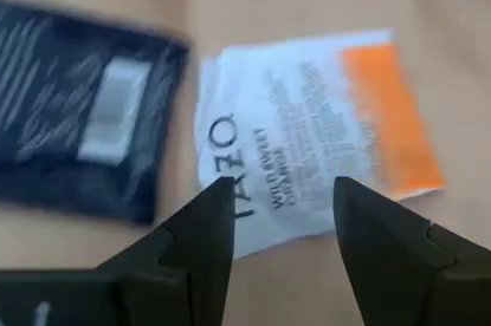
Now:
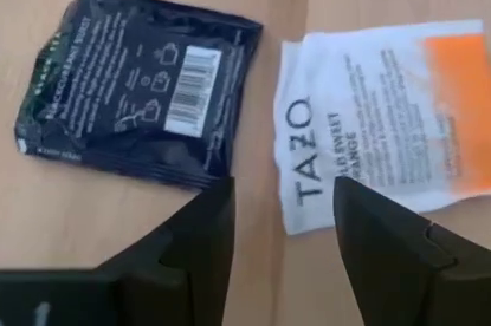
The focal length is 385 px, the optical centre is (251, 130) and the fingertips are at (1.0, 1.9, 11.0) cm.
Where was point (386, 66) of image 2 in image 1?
[307, 78]
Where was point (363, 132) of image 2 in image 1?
[291, 146]
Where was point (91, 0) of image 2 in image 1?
out of view
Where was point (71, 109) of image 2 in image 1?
out of view
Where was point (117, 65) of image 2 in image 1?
[23, 85]
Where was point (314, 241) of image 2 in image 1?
[247, 266]
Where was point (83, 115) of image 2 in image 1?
out of view
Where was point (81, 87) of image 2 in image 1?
out of view
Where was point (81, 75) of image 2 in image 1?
out of view
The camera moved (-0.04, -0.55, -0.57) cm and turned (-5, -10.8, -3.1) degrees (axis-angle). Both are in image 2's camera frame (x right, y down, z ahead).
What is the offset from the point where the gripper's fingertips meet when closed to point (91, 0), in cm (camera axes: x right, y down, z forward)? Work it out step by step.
Match in image 1: out of view, so can't triangulate
Depth: about 14.0 cm
Right of the camera = (x - centre x) * depth / focal length = (91 - 251) * 14.0 / 385 = -5.8 cm
Down from the camera = (y - centre y) * depth / focal length = (0 - 130) * 14.0 / 385 = -4.7 cm
Offset = (right, down, depth) - fingertips = (-5.8, -4.7, 14.0) - (1.0, 1.9, 11.0) = (-6.8, -6.6, 3.0) cm
Would closing now pinch that exact spot? no
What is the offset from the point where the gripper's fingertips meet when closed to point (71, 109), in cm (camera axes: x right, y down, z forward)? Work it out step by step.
Match in image 1: out of view, so can't triangulate
Depth: about 12.8 cm
Right of the camera = (x - centre x) * depth / focal length = (71 - 251) * 12.8 / 385 = -6.0 cm
Down from the camera = (y - centre y) * depth / focal length = (109 - 130) * 12.8 / 385 = -0.7 cm
Offset = (right, down, depth) - fingertips = (-6.0, -0.7, 12.8) - (1.0, 1.9, 11.0) = (-7.0, -2.6, 1.8) cm
Would closing now pinch that exact spot? no
